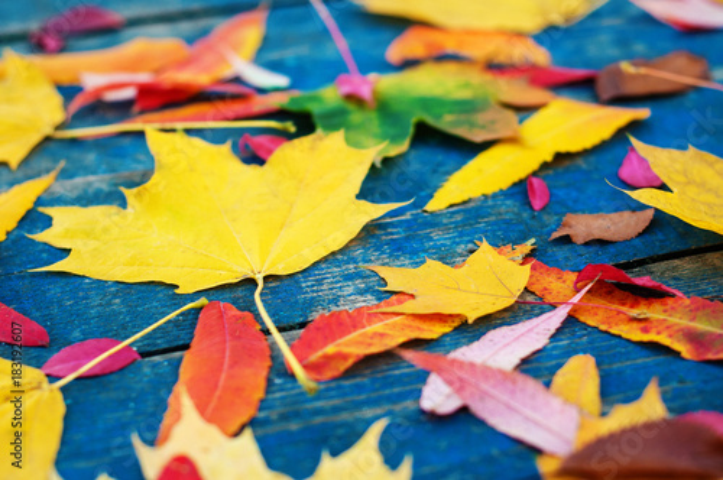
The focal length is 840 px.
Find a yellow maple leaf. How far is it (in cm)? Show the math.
Pixel: (221, 217)
Edge pixels: (33, 237), (398, 206)
Span in the image = sqrt((398 - 33)**2 + (237 - 206)**2) = 366 px
Physical span ~ 13.8 cm
Distance = focal length * physical span / span in the image = 840 * 13.8 / 366 = 31.7 cm
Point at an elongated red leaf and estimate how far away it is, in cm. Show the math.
Pixel: (508, 401)
Edge pixels: (398, 350), (574, 437)
Span in the image = sqrt((574 - 398)**2 + (437 - 350)**2) = 196 px
Physical span ~ 5.9 cm
Distance = focal length * physical span / span in the image = 840 * 5.9 / 196 = 25.3 cm
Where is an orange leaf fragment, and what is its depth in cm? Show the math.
Pixel: (363, 336)
Edge pixels: (294, 353), (463, 317)
Span in the image = sqrt((463 - 294)**2 + (353 - 317)**2) = 173 px
Physical span ~ 5.7 cm
Distance = focal length * physical span / span in the image = 840 * 5.7 / 173 = 27.7 cm
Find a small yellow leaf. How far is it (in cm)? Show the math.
Pixel: (534, 148)
Edge pixels: (424, 208), (647, 110)
Span in the image = sqrt((647 - 424)**2 + (208 - 110)**2) = 244 px
Physical span ~ 10.5 cm
Distance = focal length * physical span / span in the image = 840 * 10.5 / 244 = 36.1 cm
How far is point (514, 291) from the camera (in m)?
0.288
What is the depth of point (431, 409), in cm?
25.9
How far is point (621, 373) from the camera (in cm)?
26.9
